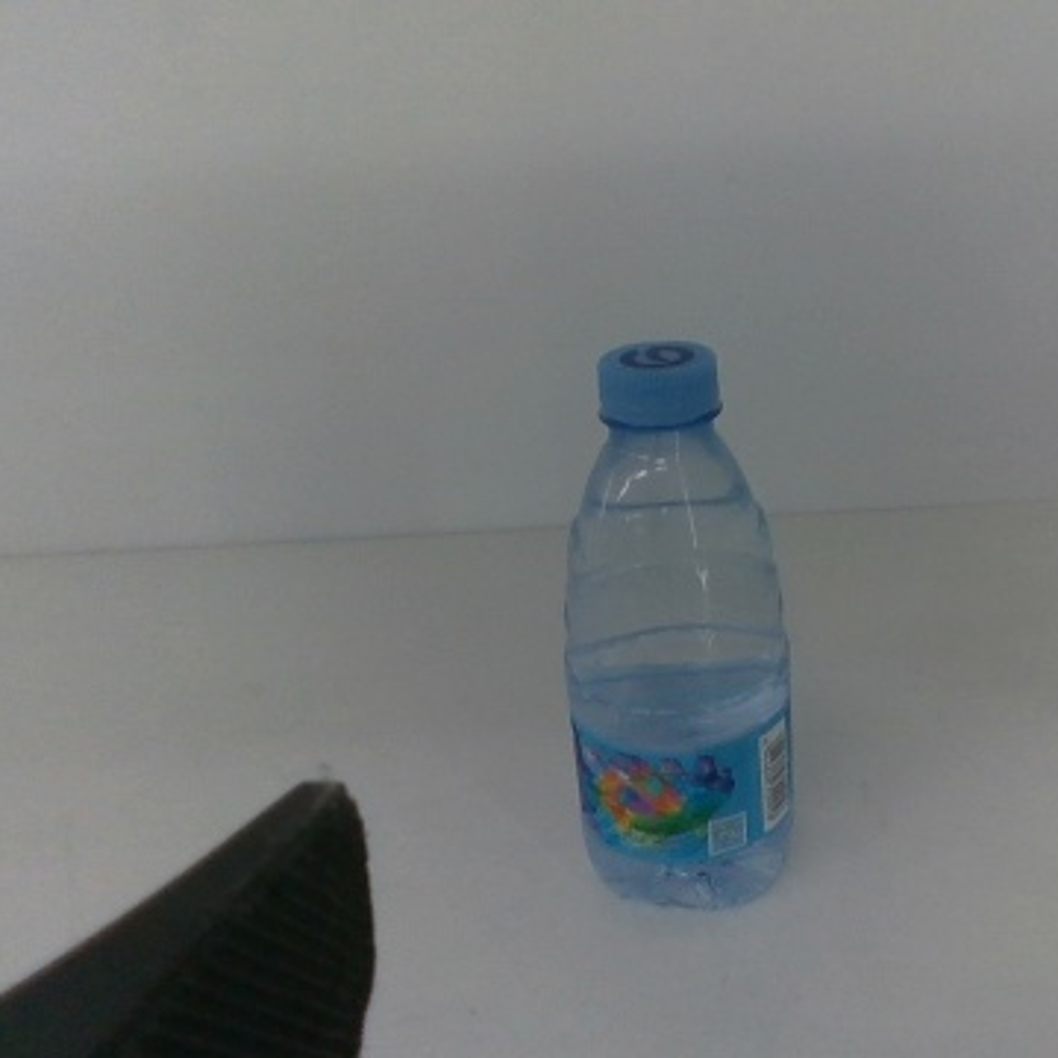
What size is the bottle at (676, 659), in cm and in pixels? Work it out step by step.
Physical span ≈ 16.5 cm
Endpoints: (669, 342), (683, 903)
Apparent span = √((683 - 669)² + (903 - 342)²) = 561 px
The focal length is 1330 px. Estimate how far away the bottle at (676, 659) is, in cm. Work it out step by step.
Depth = focal length × physical span / apparent span = 1330 × 16.5 / 561 = 39.1 cm
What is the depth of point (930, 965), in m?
0.381
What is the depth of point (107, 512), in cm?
66.3
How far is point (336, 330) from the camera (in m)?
0.625
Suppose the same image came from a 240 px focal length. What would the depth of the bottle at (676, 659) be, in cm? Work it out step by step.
Depth = focal length × physical span / apparent span = 240 × 16.5 / 561 = 7.1 cm
